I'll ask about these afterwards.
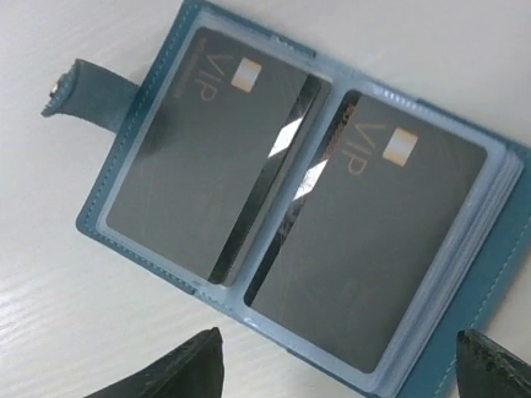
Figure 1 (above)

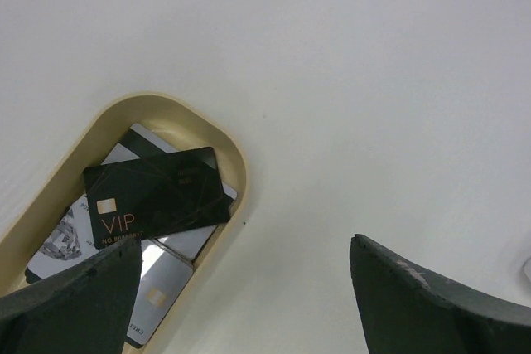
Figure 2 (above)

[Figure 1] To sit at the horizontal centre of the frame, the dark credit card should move left.
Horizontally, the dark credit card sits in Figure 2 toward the left.
